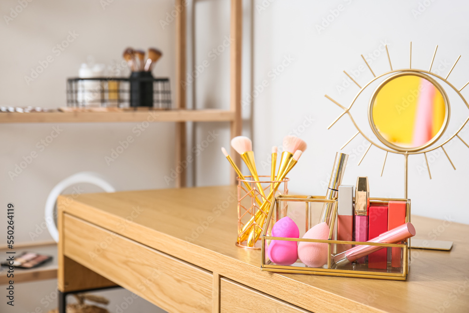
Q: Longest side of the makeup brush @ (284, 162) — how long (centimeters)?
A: 17.2 cm.
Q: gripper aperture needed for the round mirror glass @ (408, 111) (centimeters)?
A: 11.5 cm.
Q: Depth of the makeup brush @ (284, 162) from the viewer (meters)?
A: 1.107 m.
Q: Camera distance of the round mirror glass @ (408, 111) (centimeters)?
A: 107.9 cm.
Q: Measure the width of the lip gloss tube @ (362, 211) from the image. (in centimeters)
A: 1.7 cm.
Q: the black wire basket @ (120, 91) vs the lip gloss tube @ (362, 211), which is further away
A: The black wire basket.
